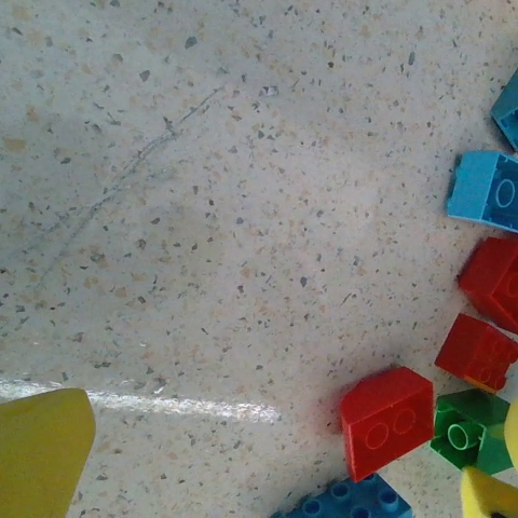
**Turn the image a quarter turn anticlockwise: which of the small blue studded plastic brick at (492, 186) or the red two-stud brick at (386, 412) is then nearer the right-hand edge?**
the red two-stud brick

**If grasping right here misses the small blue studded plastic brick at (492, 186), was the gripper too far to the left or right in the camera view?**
left

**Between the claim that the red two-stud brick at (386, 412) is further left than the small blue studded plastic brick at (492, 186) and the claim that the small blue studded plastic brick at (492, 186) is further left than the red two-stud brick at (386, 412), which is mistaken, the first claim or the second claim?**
the second claim

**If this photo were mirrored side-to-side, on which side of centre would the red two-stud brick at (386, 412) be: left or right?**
left

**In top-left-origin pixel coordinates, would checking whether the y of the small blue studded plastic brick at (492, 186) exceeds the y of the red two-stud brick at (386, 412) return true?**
no

